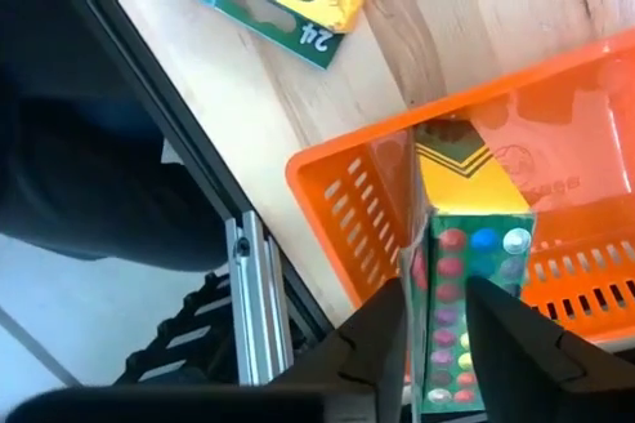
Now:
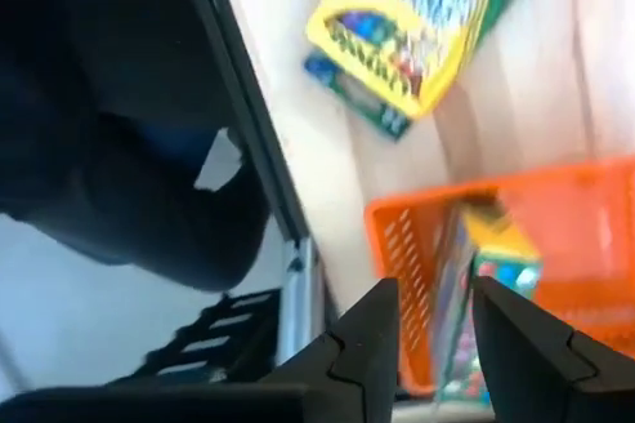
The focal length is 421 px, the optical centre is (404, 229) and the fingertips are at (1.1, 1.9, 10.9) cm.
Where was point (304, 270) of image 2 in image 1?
[252, 251]
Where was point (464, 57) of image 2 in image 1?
out of view
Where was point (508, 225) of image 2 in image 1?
[485, 159]
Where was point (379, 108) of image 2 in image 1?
[294, 25]
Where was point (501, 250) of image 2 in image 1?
[471, 211]
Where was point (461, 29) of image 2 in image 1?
out of view
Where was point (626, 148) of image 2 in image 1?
out of view
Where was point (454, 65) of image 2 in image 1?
out of view
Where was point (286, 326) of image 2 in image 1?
[241, 319]
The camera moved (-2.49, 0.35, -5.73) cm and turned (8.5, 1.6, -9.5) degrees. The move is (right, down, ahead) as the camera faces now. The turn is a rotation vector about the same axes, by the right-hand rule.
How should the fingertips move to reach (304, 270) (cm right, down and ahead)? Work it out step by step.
In image 1: (252, 251)
Lens distortion: small
Corrected for the turn = (252, 251) rotated by (-8.5, -1.6, 9.5) degrees = (229, 288)
Shift in x = 229 − 304 = -75 px
Pixels from centre = 229 − 404 = -175 px
Depth = (focal length × move right − pixels from centre × move ahead) / shift = (421 × (-2.49) − (-175) × (-5.73)) / (-75) = (-1048.29 − 1002.75) / (-75) = -2051.04 / (-75) = 27.3 cm
Right of the camera = (x − centre x) × depth / focal length = (304 − 404) × 27.3 / 421 = -6.5 cm
Down from the camera = (y − centre y) × depth / focal length = (270 − 229) × 27.3 / 421 = 2.7 cm
From the fingertips = (right, down, depth) − fingertips = (-6.5, 2.7, 27.3) − (1.1, 1.9, 10.9) = (-7.6, 0.8, 16.4) cm
If I closed now, would that point be between the fingertips? no
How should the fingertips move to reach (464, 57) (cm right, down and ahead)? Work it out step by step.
In image 1: out of view, so can't triangulate
Depth by eye ≈ 21.0 cm
Right of the camera = (x − centre x) × depth / focal length = (464 − 404) × 21.0 / 421 = 3.0 cm
Down from the camera = (y − centre y) × depth / focal length = (57 − 229) × 21.0 / 421 = -8.6 cm
From the fingertips = (right, down, depth) − fingertips = (3.0, -8.6, 21.0) − (1.1, 1.9, 10.9) = (1.9, -10.5, 10.1) cm
If I closed now, would that point be between the fingertips? no
